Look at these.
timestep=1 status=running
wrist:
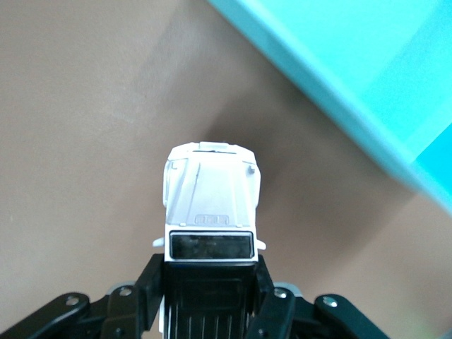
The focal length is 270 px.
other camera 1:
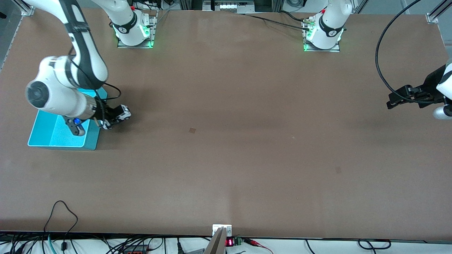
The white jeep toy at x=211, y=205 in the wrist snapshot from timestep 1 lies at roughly 13.6cm from the camera.
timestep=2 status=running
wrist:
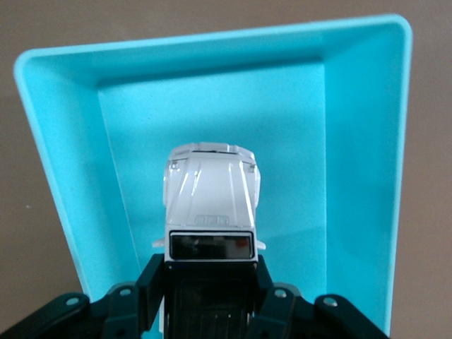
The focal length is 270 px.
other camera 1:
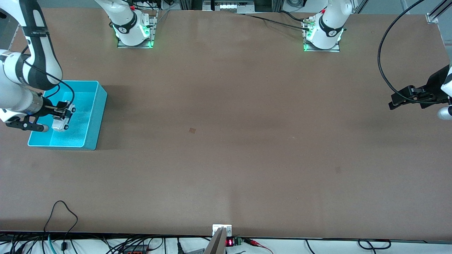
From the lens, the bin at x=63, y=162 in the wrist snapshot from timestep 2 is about 18.1cm away.
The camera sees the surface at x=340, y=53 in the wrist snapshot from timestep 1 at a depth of 26.7cm.
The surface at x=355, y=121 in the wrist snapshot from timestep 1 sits 28.9cm from the camera.
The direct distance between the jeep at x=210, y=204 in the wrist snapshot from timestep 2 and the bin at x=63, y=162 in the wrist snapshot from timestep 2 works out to 11.3cm.
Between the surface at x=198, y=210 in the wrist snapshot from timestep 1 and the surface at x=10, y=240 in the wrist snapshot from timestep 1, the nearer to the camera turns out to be the surface at x=198, y=210 in the wrist snapshot from timestep 1.
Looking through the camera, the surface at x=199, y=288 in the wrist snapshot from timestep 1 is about 12.6cm away.
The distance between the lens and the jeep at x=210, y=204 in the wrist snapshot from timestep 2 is 13.4cm.
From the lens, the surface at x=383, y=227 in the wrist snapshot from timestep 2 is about 22.2cm away.
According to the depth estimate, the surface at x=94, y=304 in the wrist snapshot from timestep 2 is 11.5cm from the camera.
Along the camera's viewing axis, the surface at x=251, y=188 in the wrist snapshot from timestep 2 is 13.9cm out.
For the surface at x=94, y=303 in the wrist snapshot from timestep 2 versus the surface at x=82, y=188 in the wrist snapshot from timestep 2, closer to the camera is the surface at x=94, y=303 in the wrist snapshot from timestep 2.
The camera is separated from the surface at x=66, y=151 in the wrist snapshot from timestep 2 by 18.5cm.
